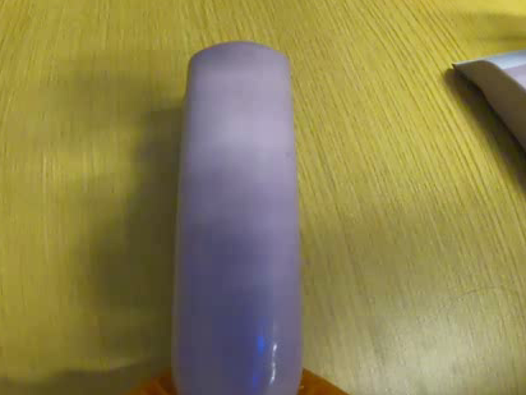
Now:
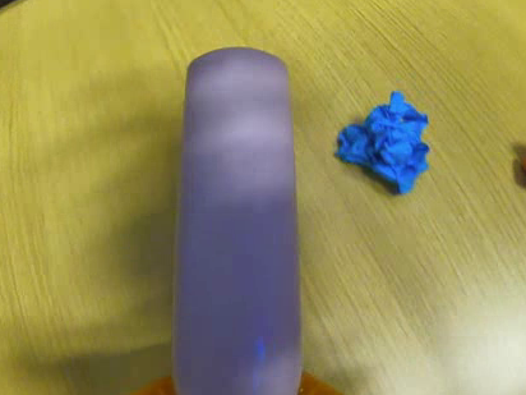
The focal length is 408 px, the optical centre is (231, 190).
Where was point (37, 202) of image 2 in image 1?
out of view
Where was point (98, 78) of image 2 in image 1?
out of view
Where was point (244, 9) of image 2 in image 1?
out of view
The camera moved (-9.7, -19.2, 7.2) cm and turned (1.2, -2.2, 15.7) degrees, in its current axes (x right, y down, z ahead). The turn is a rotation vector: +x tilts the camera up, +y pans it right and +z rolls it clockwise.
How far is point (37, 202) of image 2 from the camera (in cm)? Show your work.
Same point in image 1: out of view, so can't triangulate
Depth ≈ 23.7 cm
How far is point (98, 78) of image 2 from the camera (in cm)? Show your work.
Same point in image 1: out of view, so can't triangulate
Depth ≈ 26.4 cm
